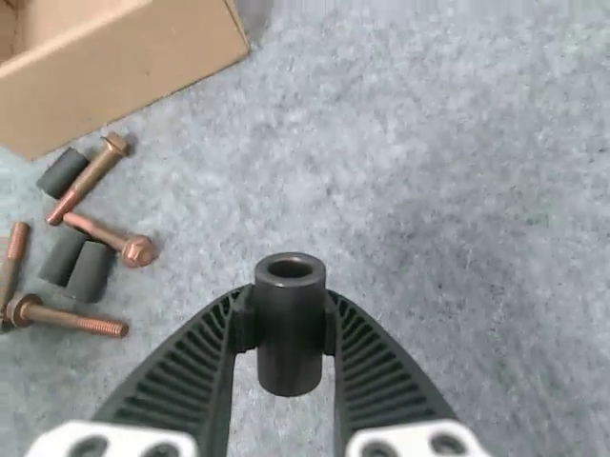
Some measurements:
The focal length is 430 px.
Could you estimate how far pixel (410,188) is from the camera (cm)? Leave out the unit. 24.4
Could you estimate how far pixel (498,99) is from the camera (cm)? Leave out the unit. 25.2
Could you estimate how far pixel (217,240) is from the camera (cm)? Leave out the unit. 25.9
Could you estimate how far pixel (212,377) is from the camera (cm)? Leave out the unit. 9.2
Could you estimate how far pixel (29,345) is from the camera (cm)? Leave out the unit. 26.1
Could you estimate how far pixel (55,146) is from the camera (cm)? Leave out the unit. 31.4
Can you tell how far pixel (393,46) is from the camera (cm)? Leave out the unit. 28.4
